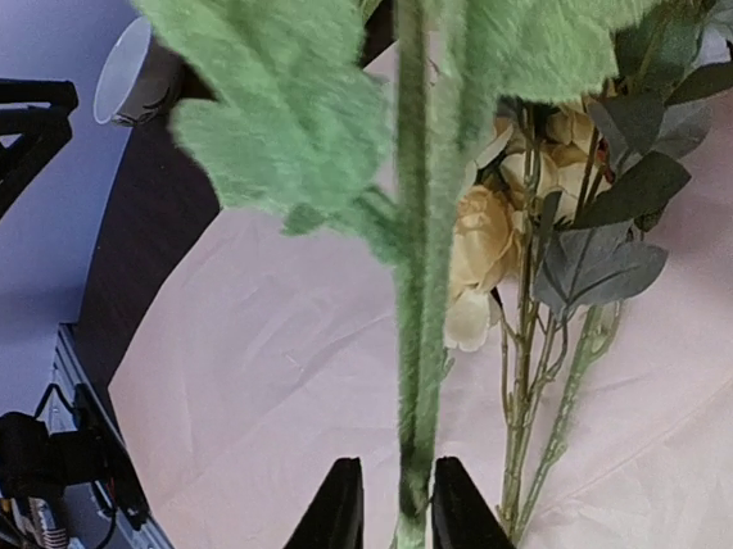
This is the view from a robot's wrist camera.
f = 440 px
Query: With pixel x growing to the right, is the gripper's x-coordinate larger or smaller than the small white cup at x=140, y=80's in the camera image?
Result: larger
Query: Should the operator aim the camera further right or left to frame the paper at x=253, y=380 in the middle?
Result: left
